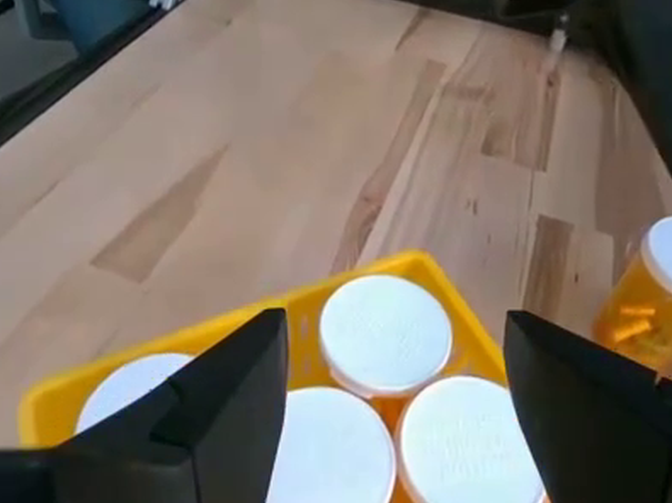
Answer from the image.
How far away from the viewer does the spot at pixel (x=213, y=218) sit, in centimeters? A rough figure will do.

Approximately 31 centimeters.

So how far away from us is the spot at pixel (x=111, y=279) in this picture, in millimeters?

Approximately 276 millimeters.

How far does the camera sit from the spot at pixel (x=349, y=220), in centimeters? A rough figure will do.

About 31 centimeters from the camera.

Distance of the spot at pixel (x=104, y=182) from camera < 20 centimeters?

No.

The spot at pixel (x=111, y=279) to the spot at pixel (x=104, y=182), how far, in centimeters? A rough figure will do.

That's roughly 7 centimeters.

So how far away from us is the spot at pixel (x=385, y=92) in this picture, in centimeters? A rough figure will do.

Roughly 39 centimeters.

